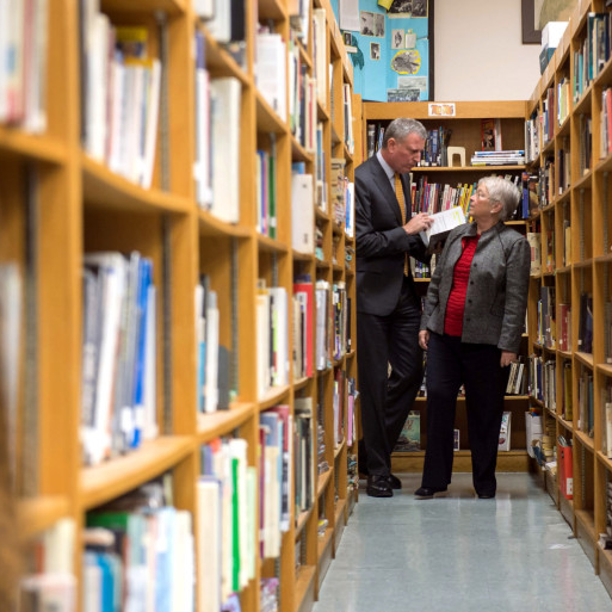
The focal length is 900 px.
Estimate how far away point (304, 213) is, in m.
2.71
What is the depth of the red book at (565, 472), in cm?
416.0
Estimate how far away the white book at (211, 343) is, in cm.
177.2
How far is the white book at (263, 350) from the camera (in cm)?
219.3
